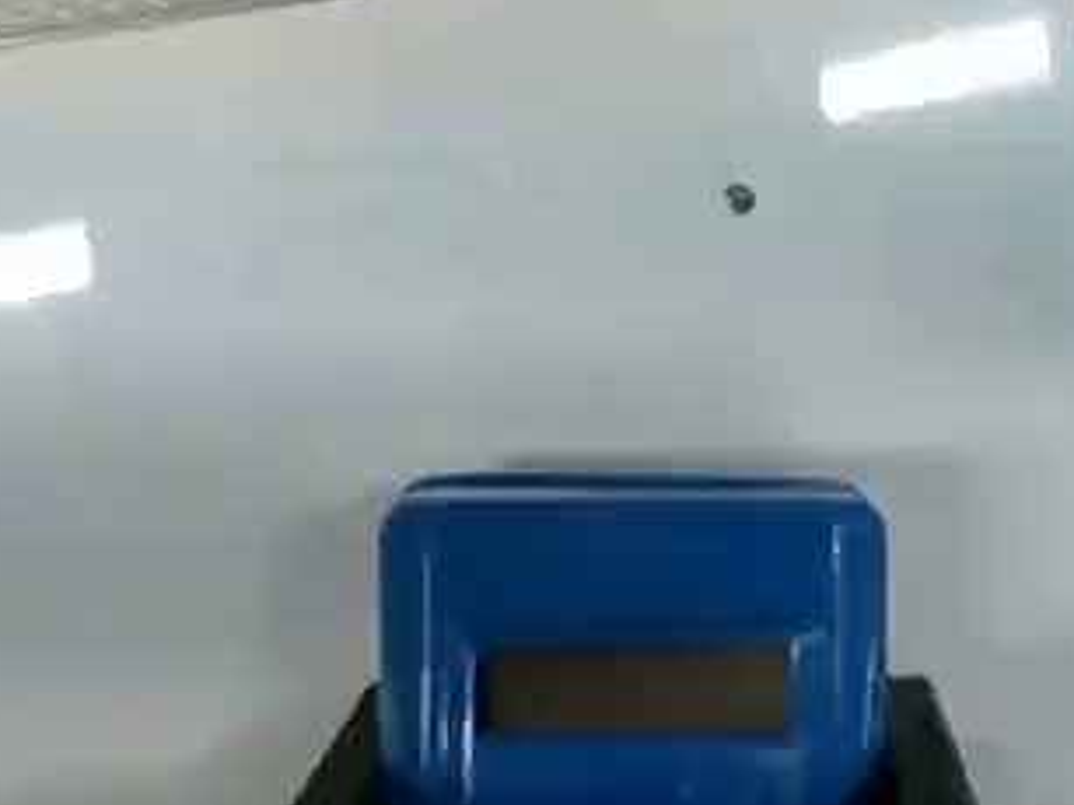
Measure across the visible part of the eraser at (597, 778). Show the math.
True size ≈ 4.6 cm
Opposite edges: (390, 778), (869, 778)
Apparent size = 869 − 390 = 479 px
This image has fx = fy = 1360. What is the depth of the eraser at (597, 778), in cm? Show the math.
Depth = focal length × true size ÷ apparent size = 1360 × 4.6 ÷ 479 = 13.1 cm
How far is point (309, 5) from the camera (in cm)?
16.7
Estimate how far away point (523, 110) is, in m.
0.169
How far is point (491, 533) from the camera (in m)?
0.131
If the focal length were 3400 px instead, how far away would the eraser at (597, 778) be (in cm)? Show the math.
Depth = focal length × true size ÷ apparent size = 3400 × 4.6 ÷ 479 = 32.7 cm
